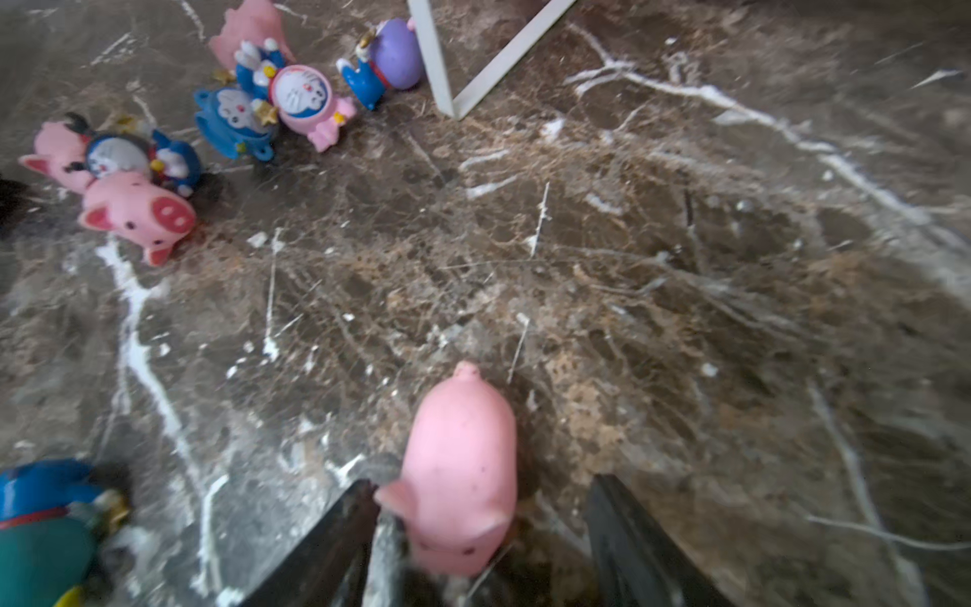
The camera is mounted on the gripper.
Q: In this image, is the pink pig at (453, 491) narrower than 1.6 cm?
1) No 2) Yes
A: 1)
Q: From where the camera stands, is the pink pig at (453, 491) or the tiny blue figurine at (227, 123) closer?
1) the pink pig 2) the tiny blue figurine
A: 1)
